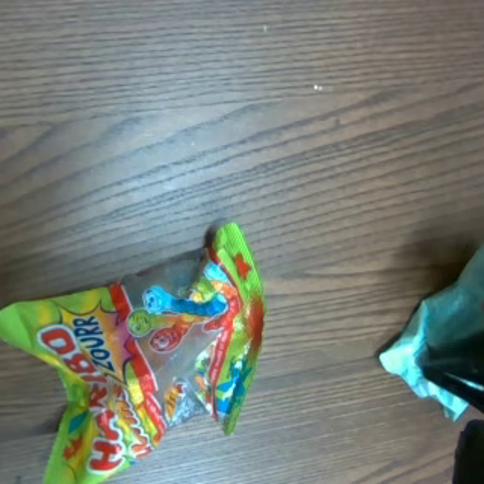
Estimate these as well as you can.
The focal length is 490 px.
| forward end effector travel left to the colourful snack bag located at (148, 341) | 17 centimetres |
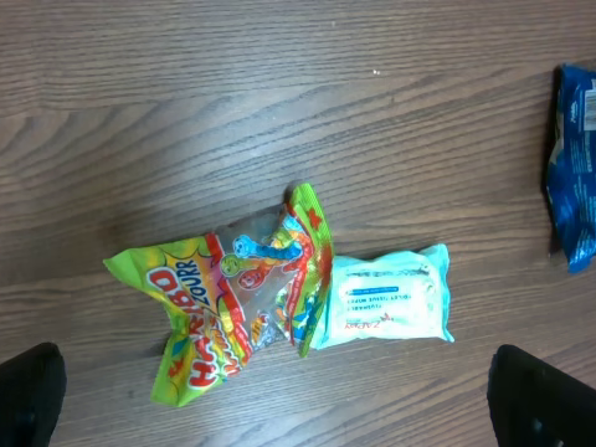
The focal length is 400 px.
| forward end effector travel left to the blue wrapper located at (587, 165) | 28 centimetres |
